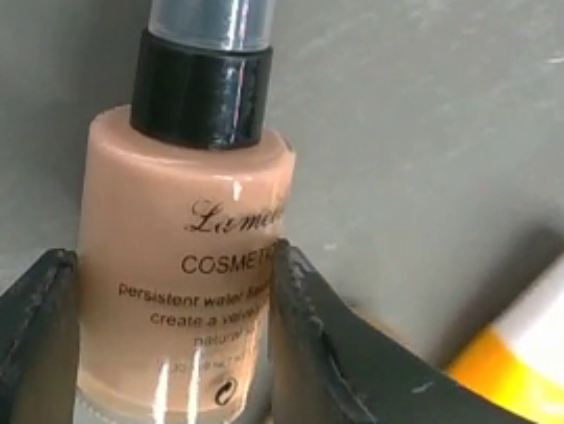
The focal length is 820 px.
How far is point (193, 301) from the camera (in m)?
0.135
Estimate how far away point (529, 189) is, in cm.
17.8
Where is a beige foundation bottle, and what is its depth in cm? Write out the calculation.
Position in the image: (186, 184)
Edges: (90, 141), (291, 170)
Apparent span = √((291 − 90)² + (170 − 141)²) = 203 px
True span ≈ 3.3 cm
Distance from the camera = focal length × true span ÷ apparent span = 820 × 3.3 ÷ 203 = 13.3 cm
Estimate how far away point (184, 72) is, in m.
0.129
